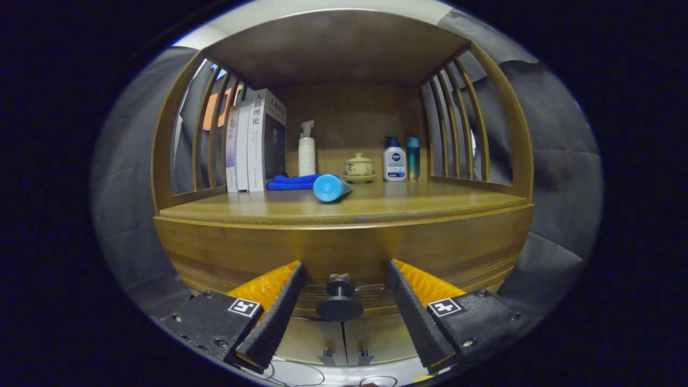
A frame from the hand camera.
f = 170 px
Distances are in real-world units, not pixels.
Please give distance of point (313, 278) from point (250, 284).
70 millimeters
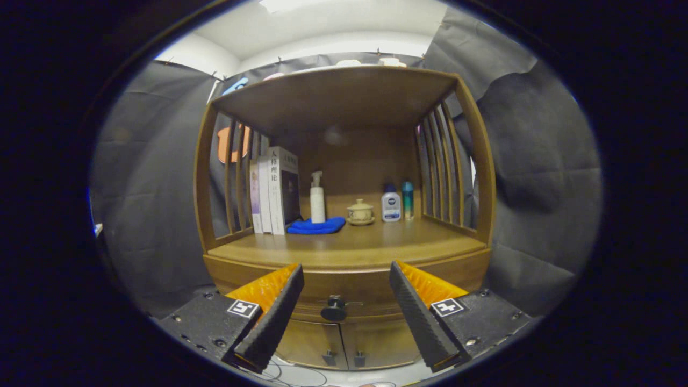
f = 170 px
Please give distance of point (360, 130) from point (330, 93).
278 millimeters
